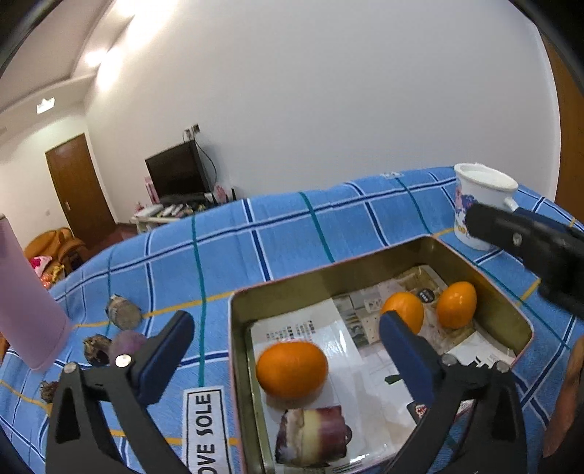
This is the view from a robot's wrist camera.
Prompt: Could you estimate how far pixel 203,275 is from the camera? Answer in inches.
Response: 10.2

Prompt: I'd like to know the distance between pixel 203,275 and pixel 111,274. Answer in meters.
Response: 0.162

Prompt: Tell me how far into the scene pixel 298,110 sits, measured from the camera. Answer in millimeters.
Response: 1105

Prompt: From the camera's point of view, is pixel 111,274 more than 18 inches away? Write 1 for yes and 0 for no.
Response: 0

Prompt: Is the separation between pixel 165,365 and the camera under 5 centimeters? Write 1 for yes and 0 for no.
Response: 0

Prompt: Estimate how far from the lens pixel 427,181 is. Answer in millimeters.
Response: 299

